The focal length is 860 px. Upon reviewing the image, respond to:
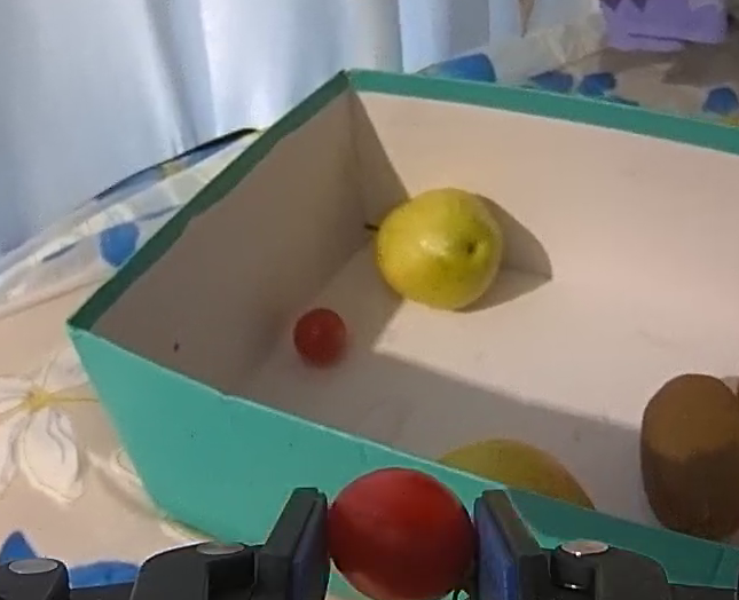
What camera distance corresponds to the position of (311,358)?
1.373ft

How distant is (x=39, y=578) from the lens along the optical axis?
0.300 feet

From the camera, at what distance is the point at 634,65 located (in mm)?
619

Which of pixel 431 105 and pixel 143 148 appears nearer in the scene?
pixel 431 105

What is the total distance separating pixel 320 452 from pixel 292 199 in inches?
7.38

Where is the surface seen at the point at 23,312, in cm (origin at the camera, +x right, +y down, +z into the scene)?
(-20.7, 0.7, 48.7)

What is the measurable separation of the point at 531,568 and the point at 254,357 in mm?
320

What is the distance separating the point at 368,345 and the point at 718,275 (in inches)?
6.97

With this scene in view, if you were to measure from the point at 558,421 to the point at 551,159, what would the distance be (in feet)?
0.410

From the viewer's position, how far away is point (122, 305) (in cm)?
32.6

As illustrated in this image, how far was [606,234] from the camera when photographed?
1.362ft

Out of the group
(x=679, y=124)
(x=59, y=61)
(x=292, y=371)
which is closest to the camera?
(x=679, y=124)

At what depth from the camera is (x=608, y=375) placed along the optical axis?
0.396 metres

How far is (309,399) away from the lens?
0.407m

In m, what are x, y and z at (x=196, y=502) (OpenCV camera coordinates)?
(-0.070, 0.081, 0.336)

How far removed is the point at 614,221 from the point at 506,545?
0.315 m

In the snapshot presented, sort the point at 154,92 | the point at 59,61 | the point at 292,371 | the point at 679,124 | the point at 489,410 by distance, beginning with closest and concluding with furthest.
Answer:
the point at 679,124, the point at 489,410, the point at 292,371, the point at 59,61, the point at 154,92

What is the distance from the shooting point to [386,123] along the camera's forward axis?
1.434 ft

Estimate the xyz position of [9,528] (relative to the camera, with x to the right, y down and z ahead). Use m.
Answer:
(-0.170, 0.107, 0.370)

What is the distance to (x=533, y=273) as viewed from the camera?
0.453m

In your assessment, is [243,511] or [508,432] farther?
[508,432]

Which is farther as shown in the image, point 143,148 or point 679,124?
point 143,148

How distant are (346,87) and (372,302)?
0.113 meters
